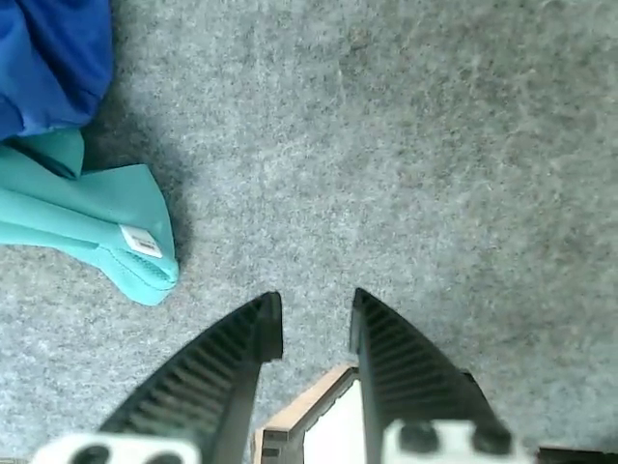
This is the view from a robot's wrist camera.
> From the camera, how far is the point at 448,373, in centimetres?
approx. 9.7 centimetres
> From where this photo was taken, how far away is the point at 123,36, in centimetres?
approx. 16.6 centimetres
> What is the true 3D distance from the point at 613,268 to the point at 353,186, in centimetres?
approx. 13.3 centimetres
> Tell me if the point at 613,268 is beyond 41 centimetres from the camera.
no
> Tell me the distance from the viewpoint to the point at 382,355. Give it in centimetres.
approx. 10.4 centimetres
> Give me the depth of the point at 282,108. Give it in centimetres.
approx. 17.7 centimetres
